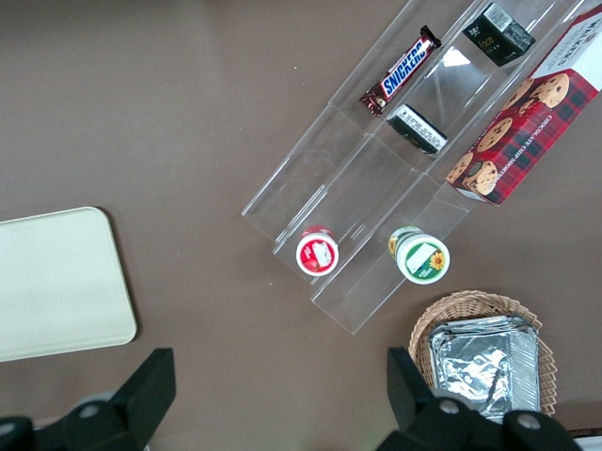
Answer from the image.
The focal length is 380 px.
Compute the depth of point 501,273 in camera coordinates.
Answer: 630 mm.
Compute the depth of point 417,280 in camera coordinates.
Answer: 405 mm.
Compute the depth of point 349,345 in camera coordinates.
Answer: 665 mm.
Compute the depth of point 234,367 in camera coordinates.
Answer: 684 mm.
